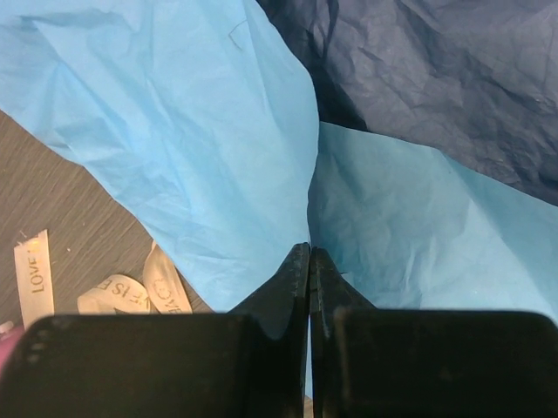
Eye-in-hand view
Prompt: what depth is the spot at pixel (112, 288) at
Answer in a sentence.
Response: The camera depth at the spot at pixel (112, 288) is 31.6 cm.

Prompt: Say the depth of the spot at pixel (151, 251). Answer in a sentence.
Response: In this image, the depth of the spot at pixel (151, 251) is roughly 30.5 cm.

Prompt: How far apart are the spot at pixel (348, 110) and the spot at pixel (151, 251) in real space, point to point? Answer in a sentence.
Response: The Euclidean distance from the spot at pixel (348, 110) to the spot at pixel (151, 251) measures 19.6 cm.

Prompt: the spot at pixel (348, 110) or the spot at pixel (176, 255) nearer to camera
Answer in a sentence.
Response: Of the spot at pixel (348, 110) and the spot at pixel (176, 255), nearest the camera position is the spot at pixel (348, 110).

Prompt: Guess how far the spot at pixel (107, 186) is from the lens. Answer in a sentence.
Response: The distance from the camera to the spot at pixel (107, 186) is 25.0 cm.

Prompt: what is distance of the spot at pixel (344, 250) to the camera
Answer in a sentence.
Response: The camera is separated from the spot at pixel (344, 250) by 19.8 cm.

Prompt: More than 36 cm between the camera and the spot at pixel (339, 229)? Return a boolean.
Response: False

Prompt: Between the spot at pixel (176, 255) and the spot at pixel (344, 250), how far is it? Answer in a sentence.
Response: A string stretched from the spot at pixel (344, 250) to the spot at pixel (176, 255) would measure 10.4 cm.

